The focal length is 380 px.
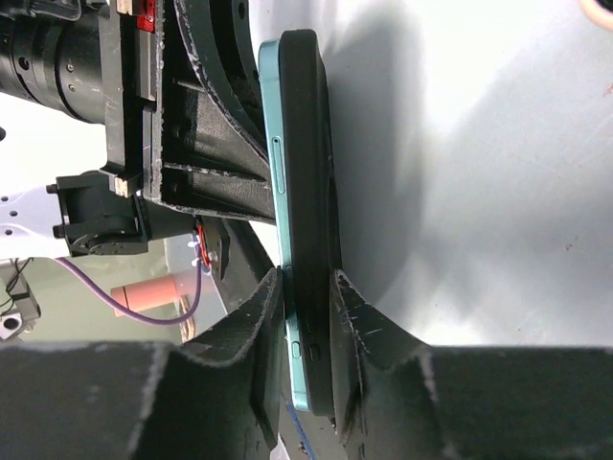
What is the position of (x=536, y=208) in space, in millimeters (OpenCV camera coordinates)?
(65, -7, 107)

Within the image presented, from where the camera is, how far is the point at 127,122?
16.7 cm

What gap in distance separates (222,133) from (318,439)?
23.1 cm

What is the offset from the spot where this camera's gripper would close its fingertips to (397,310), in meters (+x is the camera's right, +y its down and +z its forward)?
(0.041, 0.019, 0.023)

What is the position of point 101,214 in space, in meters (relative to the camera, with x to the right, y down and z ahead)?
(-0.216, -0.019, 0.382)

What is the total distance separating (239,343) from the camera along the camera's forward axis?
0.077 m

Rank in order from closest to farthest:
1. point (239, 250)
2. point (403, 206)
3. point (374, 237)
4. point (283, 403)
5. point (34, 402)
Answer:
1. point (34, 402)
2. point (403, 206)
3. point (374, 237)
4. point (283, 403)
5. point (239, 250)

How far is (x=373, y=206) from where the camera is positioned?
0.174 meters

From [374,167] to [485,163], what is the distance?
0.185 feet

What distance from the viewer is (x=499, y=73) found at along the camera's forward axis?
0.109 m

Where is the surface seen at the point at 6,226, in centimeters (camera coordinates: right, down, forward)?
(-28.3, -0.5, 34.4)

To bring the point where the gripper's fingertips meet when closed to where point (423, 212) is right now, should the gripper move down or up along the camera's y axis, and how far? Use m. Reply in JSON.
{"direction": "up", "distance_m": 0.025}

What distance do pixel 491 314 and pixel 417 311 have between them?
0.038 m

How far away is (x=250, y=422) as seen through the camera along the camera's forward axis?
6.6 centimetres

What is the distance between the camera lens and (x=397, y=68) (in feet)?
0.471

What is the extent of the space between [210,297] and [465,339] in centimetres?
45.7

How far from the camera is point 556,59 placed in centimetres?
9.5

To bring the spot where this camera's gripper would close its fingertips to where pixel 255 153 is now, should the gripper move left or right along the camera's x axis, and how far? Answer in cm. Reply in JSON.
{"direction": "left", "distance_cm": 2.6}

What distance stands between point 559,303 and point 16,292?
95.7cm

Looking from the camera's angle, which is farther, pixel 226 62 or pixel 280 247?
pixel 226 62

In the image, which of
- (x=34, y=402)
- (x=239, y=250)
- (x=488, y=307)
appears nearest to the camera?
(x=34, y=402)

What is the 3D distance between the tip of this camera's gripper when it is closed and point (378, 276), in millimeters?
46

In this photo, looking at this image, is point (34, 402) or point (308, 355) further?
point (308, 355)

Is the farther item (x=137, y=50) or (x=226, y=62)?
(x=226, y=62)

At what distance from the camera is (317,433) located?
278 millimetres

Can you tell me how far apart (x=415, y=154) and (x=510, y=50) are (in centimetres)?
4.8

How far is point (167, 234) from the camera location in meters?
0.439
